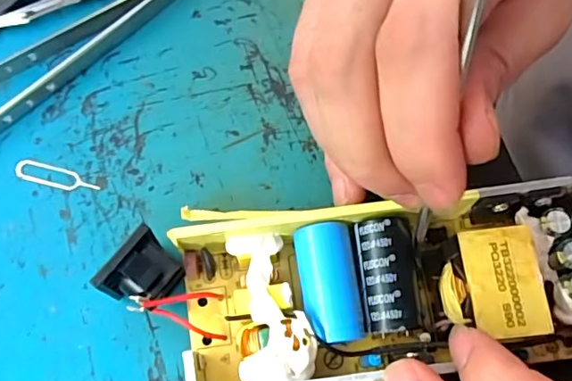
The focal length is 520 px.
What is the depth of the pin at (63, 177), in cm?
19.2
